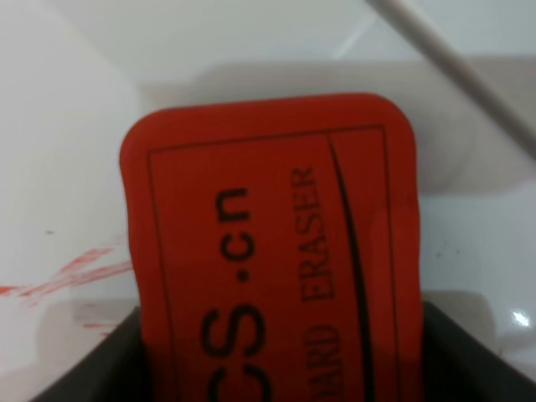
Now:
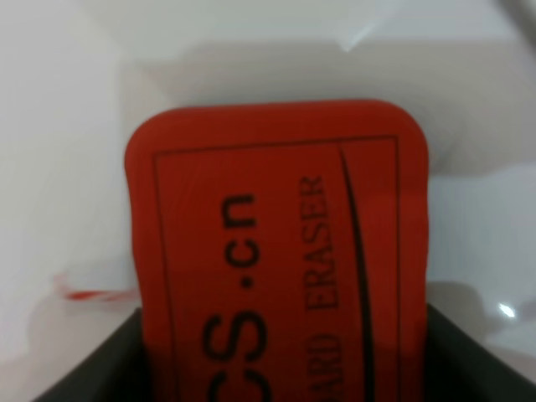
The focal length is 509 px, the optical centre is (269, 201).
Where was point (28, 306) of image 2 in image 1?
out of view
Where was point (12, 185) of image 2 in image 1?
out of view
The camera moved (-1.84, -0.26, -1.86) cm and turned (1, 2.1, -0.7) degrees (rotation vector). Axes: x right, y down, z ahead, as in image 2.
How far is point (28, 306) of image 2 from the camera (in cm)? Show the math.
In image 1: out of view, so can't triangulate
Estimated depth ≈ 12.8 cm
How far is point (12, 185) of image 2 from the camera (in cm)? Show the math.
In image 1: out of view, so can't triangulate
Estimated depth ≈ 11.9 cm
